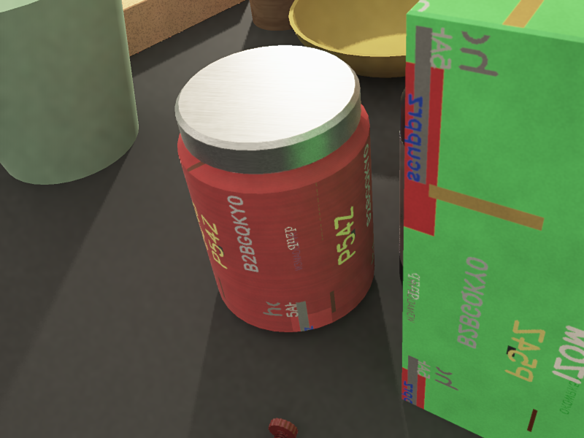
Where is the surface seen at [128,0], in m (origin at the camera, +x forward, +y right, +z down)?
(0.517, -0.136, -0.181)

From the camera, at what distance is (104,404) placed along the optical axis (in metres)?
0.284

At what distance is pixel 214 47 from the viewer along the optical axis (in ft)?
1.717

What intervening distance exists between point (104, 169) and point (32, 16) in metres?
0.118

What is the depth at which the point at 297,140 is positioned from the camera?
225 millimetres

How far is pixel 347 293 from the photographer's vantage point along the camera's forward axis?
0.288 meters

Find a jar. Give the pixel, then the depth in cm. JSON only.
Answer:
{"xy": [281, 183], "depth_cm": 23.4}

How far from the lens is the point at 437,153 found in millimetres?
171

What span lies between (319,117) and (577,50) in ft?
0.366

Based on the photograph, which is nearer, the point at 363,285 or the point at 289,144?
the point at 289,144

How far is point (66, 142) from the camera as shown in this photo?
38.6cm

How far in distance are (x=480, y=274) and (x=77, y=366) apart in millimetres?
202

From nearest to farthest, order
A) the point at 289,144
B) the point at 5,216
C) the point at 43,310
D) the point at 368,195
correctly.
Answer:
the point at 289,144
the point at 368,195
the point at 43,310
the point at 5,216

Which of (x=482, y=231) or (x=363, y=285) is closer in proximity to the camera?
(x=482, y=231)

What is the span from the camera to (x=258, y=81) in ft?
0.840

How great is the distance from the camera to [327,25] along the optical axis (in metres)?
0.500

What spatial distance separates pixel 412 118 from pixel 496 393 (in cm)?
11.6

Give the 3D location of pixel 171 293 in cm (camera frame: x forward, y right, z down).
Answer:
(32.9, -6.4, 3.9)
